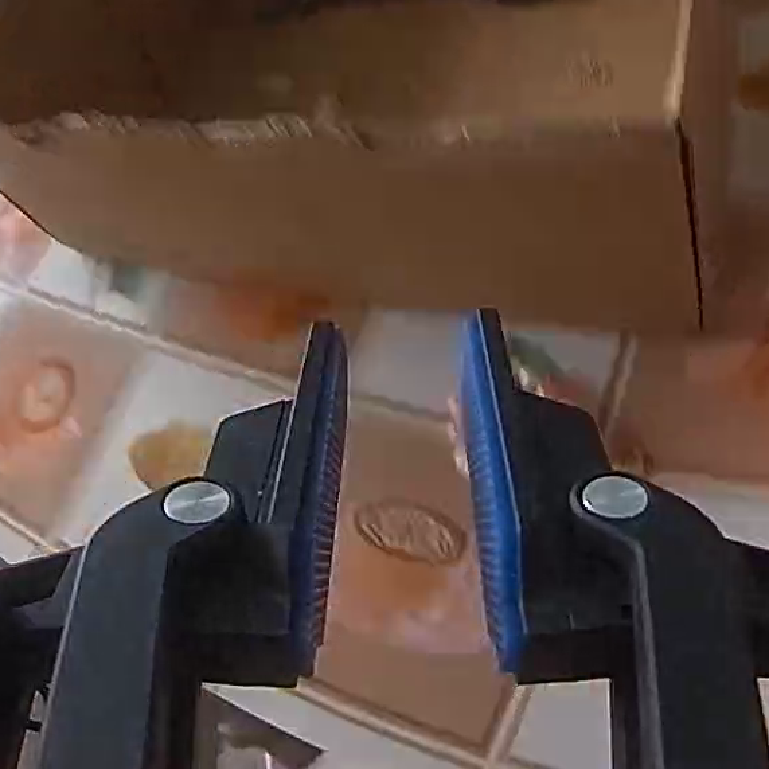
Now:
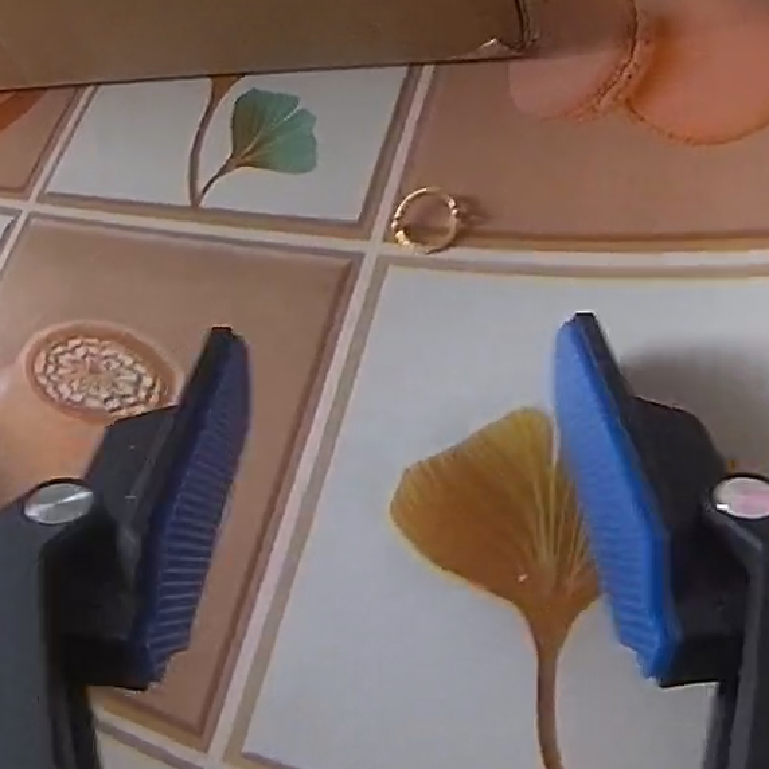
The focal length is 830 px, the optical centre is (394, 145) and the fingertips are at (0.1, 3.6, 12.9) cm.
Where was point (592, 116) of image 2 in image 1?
[733, 391]
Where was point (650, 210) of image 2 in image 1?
[758, 459]
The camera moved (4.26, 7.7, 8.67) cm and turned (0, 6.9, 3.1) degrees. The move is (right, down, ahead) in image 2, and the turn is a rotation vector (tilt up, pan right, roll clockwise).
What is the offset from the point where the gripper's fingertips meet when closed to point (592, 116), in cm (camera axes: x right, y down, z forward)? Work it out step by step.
Same point in image 1: (733, 391)
Lens distortion: too large to triangulate
Estimated depth ≈ 15.6 cm
Right of the camera = (x − centre x) × depth / focal length = (592 − 394) × 15.6 / 830 = 3.7 cm
Down from the camera = (y − centre y) × depth / focal length = (116 − 145) × 15.6 / 830 = -0.5 cm
Offset = (right, down, depth) − fingertips = (3.7, -0.5, 15.6) − (0.1, 3.6, 12.9) = (3.6, -4.1, 2.7) cm
If I closed now, would that point be between the fingertips? no
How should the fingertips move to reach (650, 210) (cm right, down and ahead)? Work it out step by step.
Same point in image 1: (758, 459)
Lens distortion: too large to triangulate
Estimated depth ≈ 13.9 cm
Right of the camera = (x − centre x) × depth / focal length = (650 − 394) × 13.9 / 830 = 4.3 cm
Down from the camera = (y − centre y) × depth / focal length = (210 − 145) × 13.9 / 830 = 1.1 cm
Offset = (right, down, depth) − fingertips = (4.3, 1.1, 13.9) − (0.1, 3.6, 12.9) = (4.2, -2.5, 1.0) cm
If I closed now, would that point be between the fingertips? no
